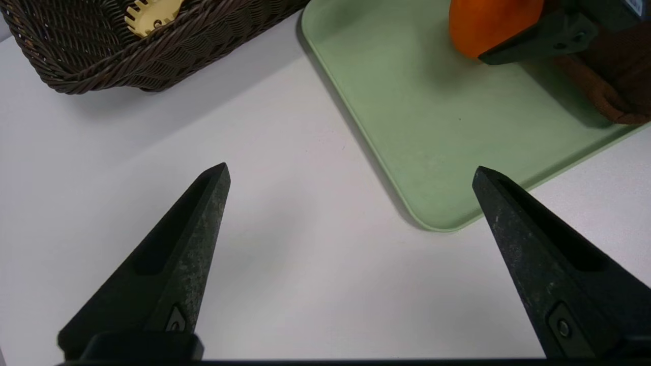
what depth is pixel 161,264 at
7.6cm
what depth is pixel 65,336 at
6.0cm
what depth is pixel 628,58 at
25.1cm
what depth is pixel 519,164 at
29.8cm
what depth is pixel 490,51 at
25.0cm
